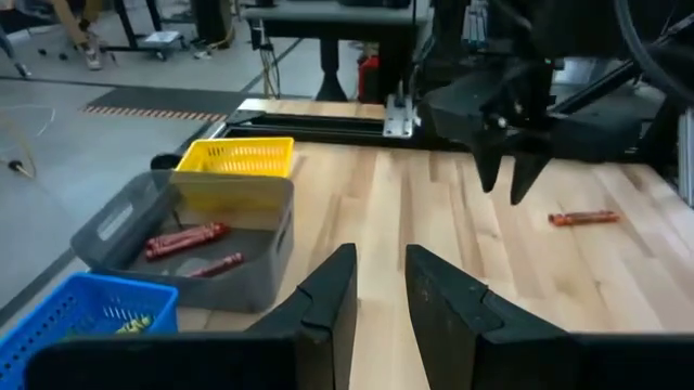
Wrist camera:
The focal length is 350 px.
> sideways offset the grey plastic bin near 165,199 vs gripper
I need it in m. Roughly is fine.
Around 0.25m left.
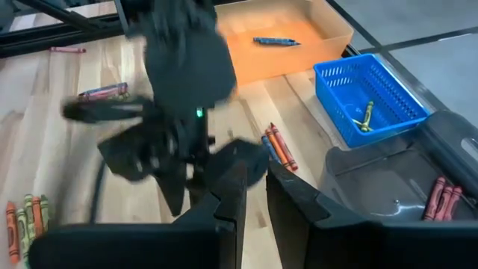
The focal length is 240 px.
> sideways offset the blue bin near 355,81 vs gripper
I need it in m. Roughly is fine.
Around 0.21m right.
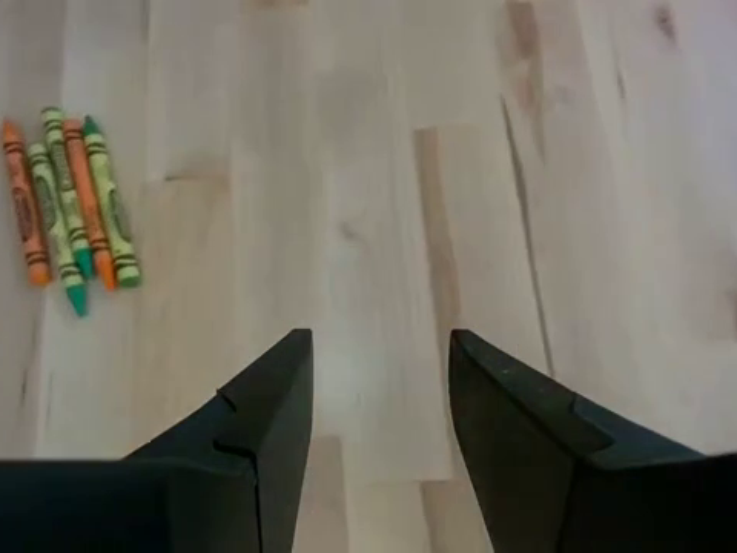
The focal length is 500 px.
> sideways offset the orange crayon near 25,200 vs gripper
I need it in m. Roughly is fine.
Around 0.16m left.
